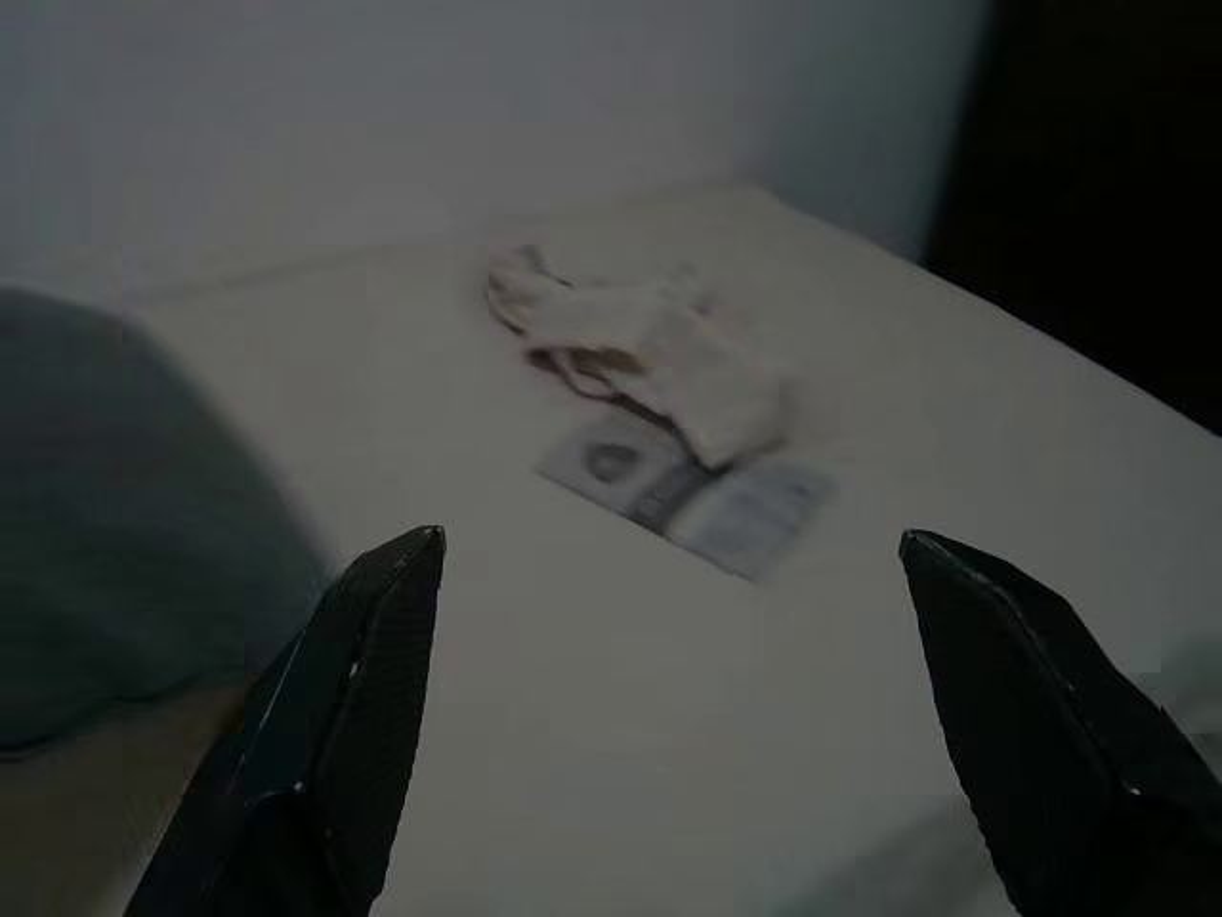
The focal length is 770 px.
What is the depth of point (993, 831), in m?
0.086
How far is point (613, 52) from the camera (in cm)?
94.9
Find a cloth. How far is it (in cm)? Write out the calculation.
Location: (642, 342)
Edge pixels: (608, 398), (680, 272)
Apparent span = √((680 − 608)² + (398 − 272)²) = 145 px
Actual span ≈ 13.5 cm
Distance from the camera = focal length × actual span ÷ apparent span = 770 × 13.5 ÷ 145 = 71.7 cm
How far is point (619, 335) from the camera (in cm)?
67.8
